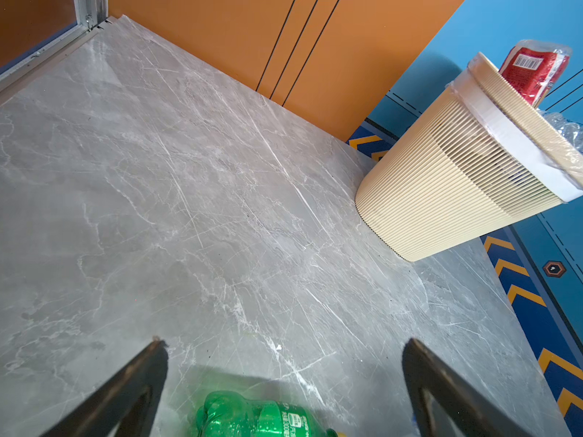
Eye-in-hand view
**What distance is pixel (531, 302) from the camera at?**
71.8 cm

**Quick sanity check: pixel (519, 260) more than 42 cm out from the camera? Write 1 for yes and 0 for no.**
1

**What distance is pixel (42, 106) from the camera at?**
31.0 cm

**Camera-to-pixel (187, 286) range?**
29.6 cm

**What distance separates pixel (474, 18) from the camera?**
47.2 cm

**What's the camera's distance to pixel (18, 371)?**
19.8 cm

**How far does the camera sit from pixel (160, 54)?**
47.3 cm

